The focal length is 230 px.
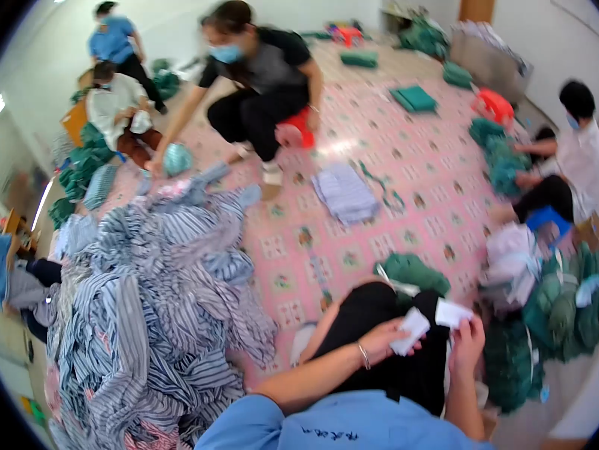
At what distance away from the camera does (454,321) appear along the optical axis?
1.146 ft

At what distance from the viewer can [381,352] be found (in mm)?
394

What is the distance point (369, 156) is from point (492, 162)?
2.746 ft

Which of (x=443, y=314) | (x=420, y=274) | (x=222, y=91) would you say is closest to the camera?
(x=443, y=314)

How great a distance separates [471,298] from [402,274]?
0.488 meters

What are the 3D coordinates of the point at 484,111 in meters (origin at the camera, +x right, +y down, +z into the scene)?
(1.729, -1.066, 1.437)

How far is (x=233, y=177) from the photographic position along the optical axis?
4.084 ft

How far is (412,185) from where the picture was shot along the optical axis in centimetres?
108.2

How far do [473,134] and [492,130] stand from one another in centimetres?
15.8

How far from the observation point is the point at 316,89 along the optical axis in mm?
963

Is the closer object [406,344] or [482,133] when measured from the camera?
[406,344]

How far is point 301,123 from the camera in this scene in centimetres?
111.7

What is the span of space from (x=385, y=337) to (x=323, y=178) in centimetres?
87.8

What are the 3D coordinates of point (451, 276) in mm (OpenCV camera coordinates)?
(658, 233, 826)

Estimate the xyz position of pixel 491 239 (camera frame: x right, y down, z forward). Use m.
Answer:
(0.928, 0.078, 0.826)

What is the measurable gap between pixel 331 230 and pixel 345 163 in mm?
414

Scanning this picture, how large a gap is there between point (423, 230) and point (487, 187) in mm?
597

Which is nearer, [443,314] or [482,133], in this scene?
[443,314]

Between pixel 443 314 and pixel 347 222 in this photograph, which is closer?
pixel 443 314

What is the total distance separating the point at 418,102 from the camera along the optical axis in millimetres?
1415

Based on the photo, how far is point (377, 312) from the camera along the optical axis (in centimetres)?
46.9

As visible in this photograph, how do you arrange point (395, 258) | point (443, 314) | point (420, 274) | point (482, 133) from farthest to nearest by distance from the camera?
point (482, 133)
point (395, 258)
point (420, 274)
point (443, 314)

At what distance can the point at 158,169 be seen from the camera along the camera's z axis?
3.066 ft
